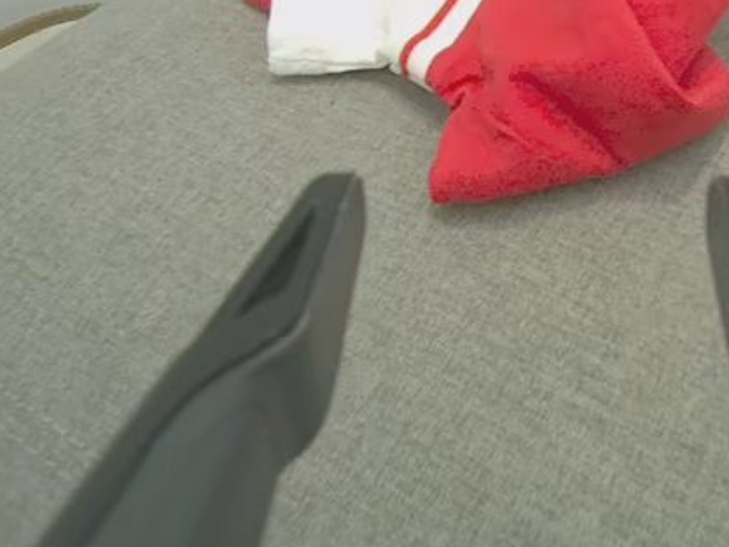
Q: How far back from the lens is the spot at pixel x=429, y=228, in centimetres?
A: 22.4 centimetres
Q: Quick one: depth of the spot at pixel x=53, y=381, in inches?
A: 9.0 inches
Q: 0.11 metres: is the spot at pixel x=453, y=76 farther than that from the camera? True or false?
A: true
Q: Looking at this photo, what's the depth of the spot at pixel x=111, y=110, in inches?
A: 10.9 inches
